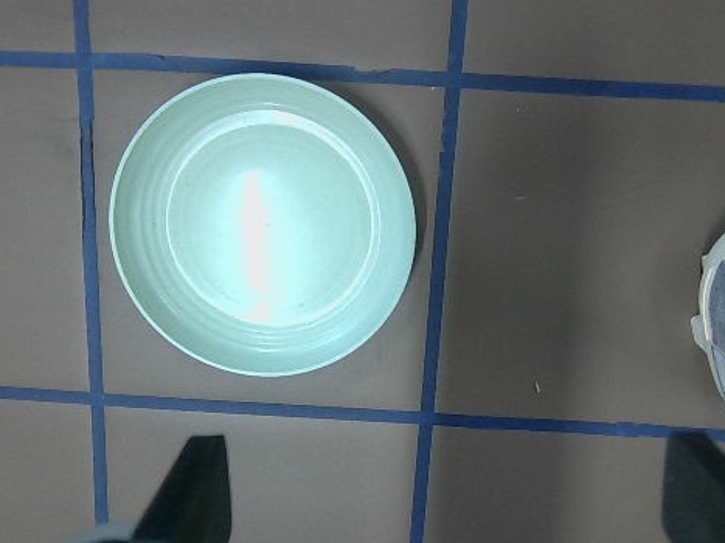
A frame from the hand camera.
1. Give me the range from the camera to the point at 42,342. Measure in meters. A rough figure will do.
approximately 0.52 m
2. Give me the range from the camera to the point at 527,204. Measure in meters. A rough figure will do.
approximately 0.48 m
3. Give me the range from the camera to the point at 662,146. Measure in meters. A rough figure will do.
approximately 0.47 m
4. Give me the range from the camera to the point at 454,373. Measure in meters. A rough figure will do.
approximately 0.51 m
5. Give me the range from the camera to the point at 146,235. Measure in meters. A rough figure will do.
approximately 0.49 m
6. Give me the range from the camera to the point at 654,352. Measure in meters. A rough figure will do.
approximately 0.50 m
